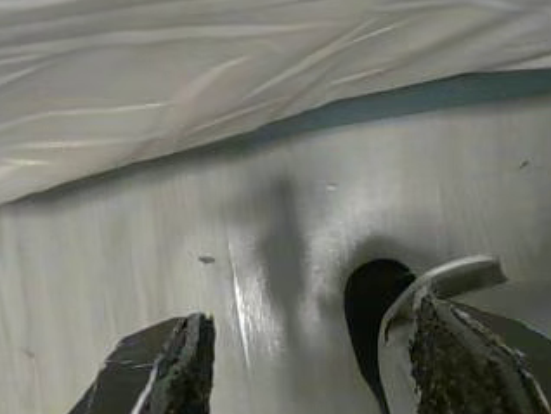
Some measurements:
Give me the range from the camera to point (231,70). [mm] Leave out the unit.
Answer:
294
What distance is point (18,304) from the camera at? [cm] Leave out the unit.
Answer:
58.0
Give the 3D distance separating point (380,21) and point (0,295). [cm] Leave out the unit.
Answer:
43.1
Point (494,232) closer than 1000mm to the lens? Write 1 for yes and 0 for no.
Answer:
1
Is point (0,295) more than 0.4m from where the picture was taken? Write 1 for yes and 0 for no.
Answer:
1
